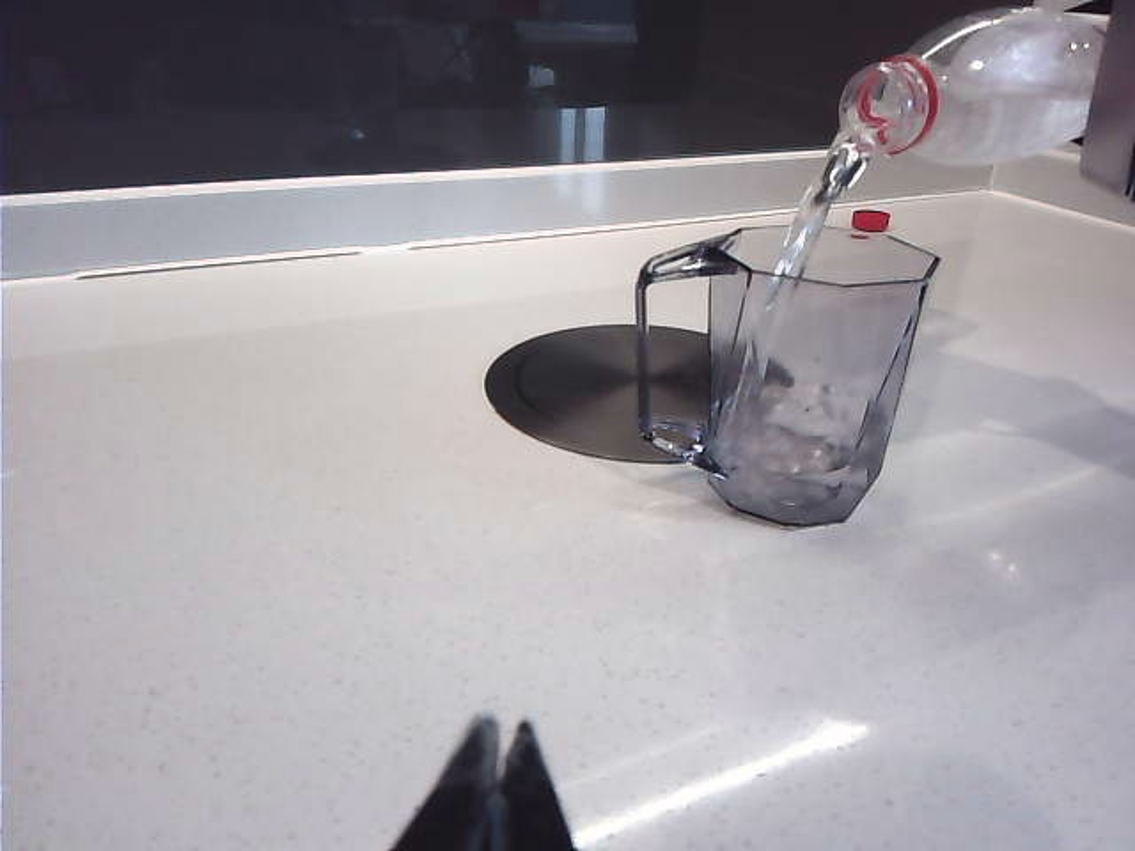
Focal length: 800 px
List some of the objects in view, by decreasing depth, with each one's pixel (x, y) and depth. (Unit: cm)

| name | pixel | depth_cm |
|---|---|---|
| red bottle cap | [866, 220] | 75.4 |
| black round disc | [575, 390] | 42.3 |
| clear glass mug | [809, 369] | 29.2 |

